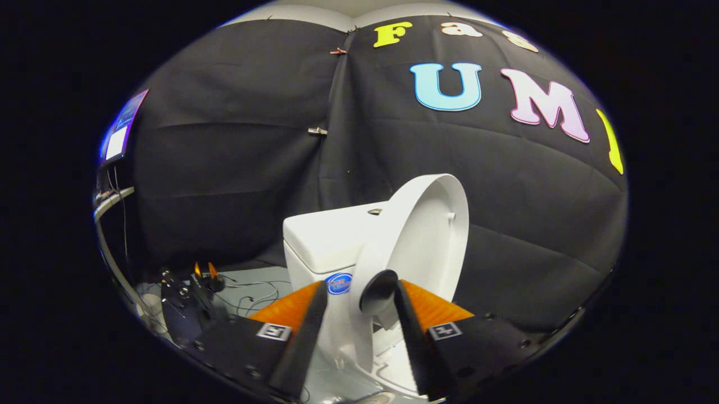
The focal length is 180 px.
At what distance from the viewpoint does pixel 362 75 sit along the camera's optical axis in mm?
843

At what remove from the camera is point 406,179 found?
78.6 cm

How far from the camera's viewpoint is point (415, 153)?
0.732 metres

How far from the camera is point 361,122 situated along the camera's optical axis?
3.038ft

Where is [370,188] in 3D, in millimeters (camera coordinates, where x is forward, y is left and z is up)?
(959, -35, 124)

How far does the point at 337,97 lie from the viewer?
2.907 feet

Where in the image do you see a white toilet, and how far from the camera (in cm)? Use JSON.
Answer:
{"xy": [331, 247], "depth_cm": 18.8}

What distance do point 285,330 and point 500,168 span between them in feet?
2.329

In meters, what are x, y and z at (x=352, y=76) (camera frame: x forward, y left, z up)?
(0.888, 0.073, 0.993)

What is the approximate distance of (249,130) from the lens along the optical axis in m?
0.678

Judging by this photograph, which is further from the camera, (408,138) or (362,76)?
(362,76)

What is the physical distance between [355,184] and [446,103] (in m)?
0.701

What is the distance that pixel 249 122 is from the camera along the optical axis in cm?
66.0

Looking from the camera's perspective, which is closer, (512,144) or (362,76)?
(512,144)

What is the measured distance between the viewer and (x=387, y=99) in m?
0.780

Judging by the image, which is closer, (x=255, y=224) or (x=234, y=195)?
(x=234, y=195)

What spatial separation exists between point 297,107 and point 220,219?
2.556 feet

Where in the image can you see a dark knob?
[378,290]

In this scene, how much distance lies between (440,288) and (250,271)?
3.317ft
